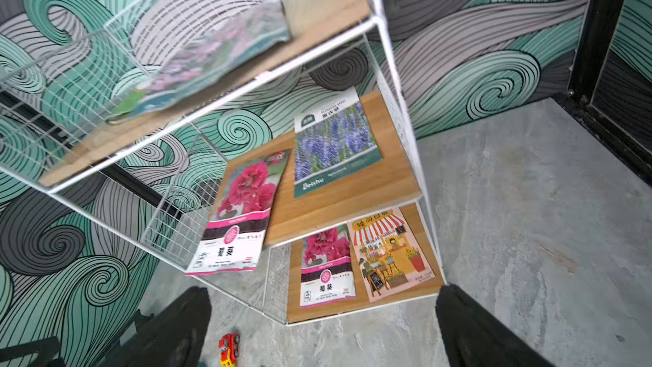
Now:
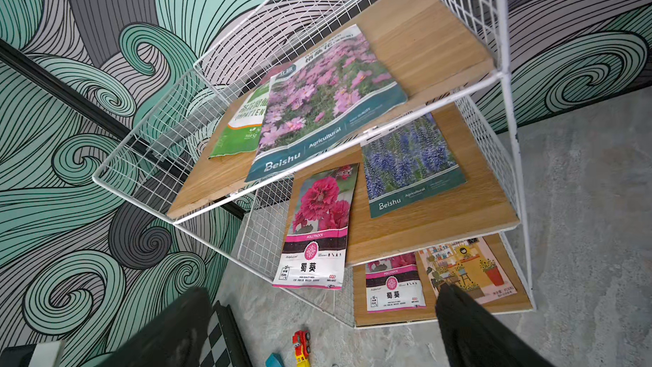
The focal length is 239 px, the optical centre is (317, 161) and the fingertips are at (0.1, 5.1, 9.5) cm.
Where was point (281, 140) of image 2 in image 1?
[171, 86]
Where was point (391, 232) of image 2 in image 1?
[310, 210]
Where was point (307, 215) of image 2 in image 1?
[233, 200]
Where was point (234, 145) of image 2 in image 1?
[132, 102]
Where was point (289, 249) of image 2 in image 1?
[210, 235]
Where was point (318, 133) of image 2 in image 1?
[207, 76]
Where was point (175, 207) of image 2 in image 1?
[51, 171]
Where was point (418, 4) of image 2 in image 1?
out of view
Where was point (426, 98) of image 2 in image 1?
[312, 40]
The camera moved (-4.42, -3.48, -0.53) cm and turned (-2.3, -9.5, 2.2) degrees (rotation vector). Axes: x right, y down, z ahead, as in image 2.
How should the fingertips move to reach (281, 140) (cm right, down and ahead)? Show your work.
Same point in image 1: (171, 86)
Lens distortion: small
With the camera's turn undone = (171, 86) rotated by (2.3, 9.5, -2.2) degrees = (217, 87)
Shift in x = 217 − 281 = -64 px
Pixels from centre = 217 − 317 = -100 px
Depth = (focal length × move right − pixels from centre × move ahead) ÷ shift = (239 × (-4.42) − (-100) × (-0.53)) ÷ (-64) = (-1056.38 − 53) ÷ (-64) = -1109.38 ÷ (-64) = 17.3 cm
Right of the camera = (x − centre x) × depth ÷ focal length = (281 − 317) × 17.3 ÷ 239 = -2.6 cm
Down from the camera = (y − centre y) × depth ÷ focal length = (140 − 161) × 17.3 ÷ 239 = -1.5 cm
From the fingertips = (right, down, depth) − fingertips = (-2.6, -1.5, 17.3) − (0.1, 5.1, 9.5) = (-2.7, -6.6, 7.8) cm
Between the fingers? no
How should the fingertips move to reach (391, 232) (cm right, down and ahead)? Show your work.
Same point in image 1: (310, 210)
Lens distortion: small
With the camera's turn undone = (310, 210) rotated by (2.3, 9.5, -2.2) degrees = (351, 200)
Shift in x = 351 − 391 = -40 px
Pixels from centre = 351 − 317 = 34 px
Depth = (focal length × move right − pixels from centre × move ahead) ÷ shift = (239 × (-4.42) − 34 × (-0.53)) ÷ (-40) = (-1056.38 − (-18.02)) ÷ (-40) = -1038.36 ÷ (-40) = 26.0 cm
Right of the camera ≈ 8.0 cm
Down from the camera ≈ 7.1 cm
From the fingertips = (right, down, depth) − fingertips = (8.0, 7.1, 26.0) − (0.1, 5.1, 9.5) = (7.9, 2.0, 16.5) cm
Between the fingers? no
